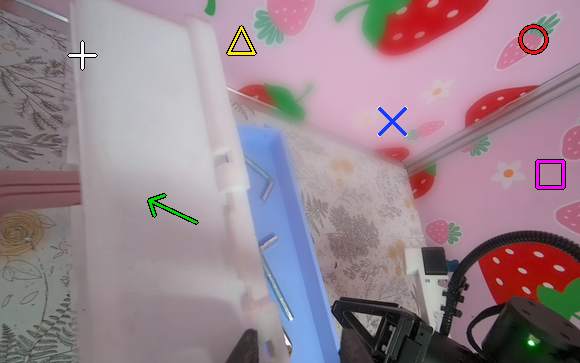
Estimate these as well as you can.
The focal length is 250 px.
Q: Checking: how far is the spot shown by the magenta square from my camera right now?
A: ~0.496 m.
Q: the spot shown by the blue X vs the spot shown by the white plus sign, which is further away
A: The spot shown by the blue X.
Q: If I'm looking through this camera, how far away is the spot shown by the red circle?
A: ~0.434 m.
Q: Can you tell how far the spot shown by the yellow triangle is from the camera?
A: ~0.399 m.
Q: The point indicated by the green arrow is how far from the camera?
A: ~0.102 m.
